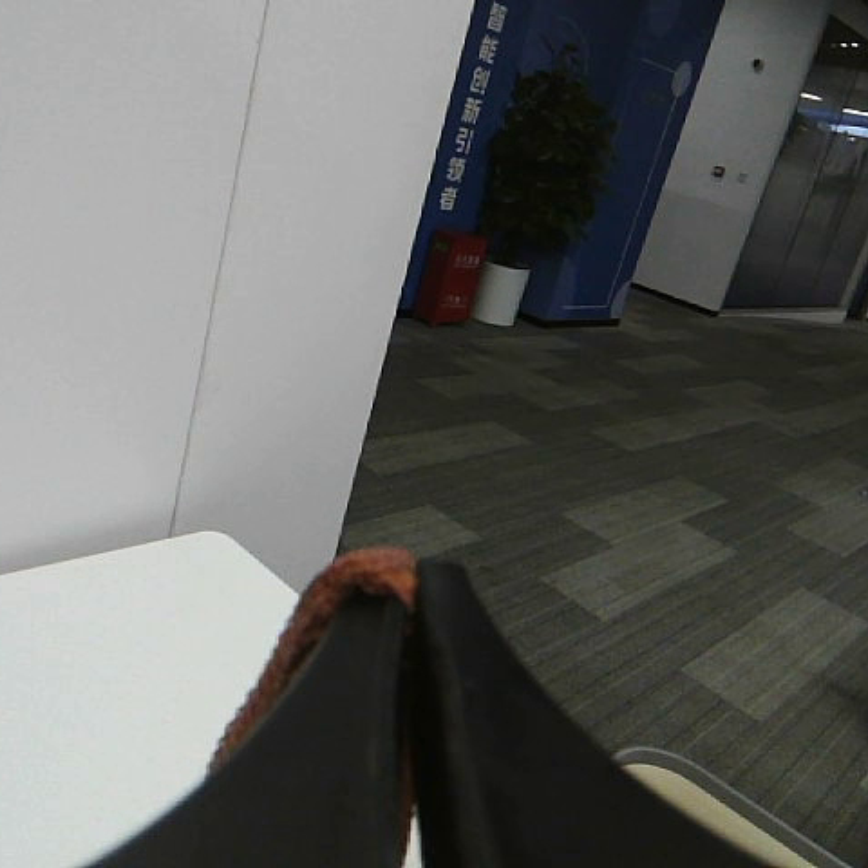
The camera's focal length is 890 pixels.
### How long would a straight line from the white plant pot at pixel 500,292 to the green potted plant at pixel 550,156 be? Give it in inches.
36 inches

